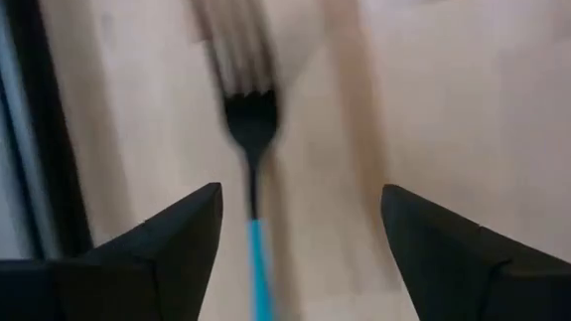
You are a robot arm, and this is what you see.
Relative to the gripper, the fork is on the left.
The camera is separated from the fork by 13.4 centimetres.
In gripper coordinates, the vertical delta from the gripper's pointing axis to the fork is 6.2 centimetres up.
